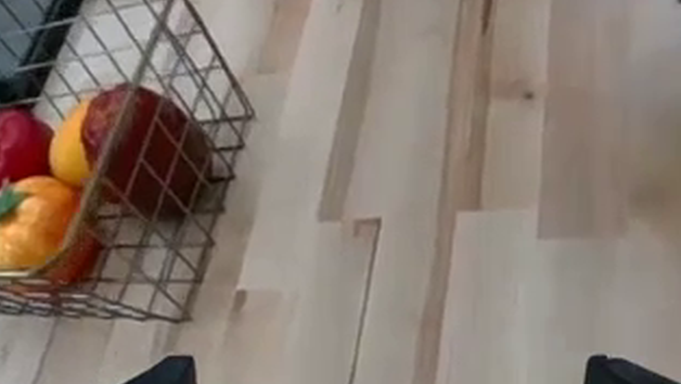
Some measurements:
Give me the depth of the point at (x=406, y=335). In mm, please.
Answer: 355 mm
Hey, which is nearer the camera, the point at (x=584, y=48) or the point at (x=679, y=237)?
Answer: the point at (x=679, y=237)
How distant is the point at (x=463, y=280) from the point at (x=679, y=237)? In mm, please.
Answer: 103 mm
Measure how far the point at (x=248, y=270) and the point at (x=584, y=48) are from each other. In mm, please.
Answer: 233 mm
Find the distance between the point at (x=463, y=280) and the camera. In mm, please.
Answer: 359 mm
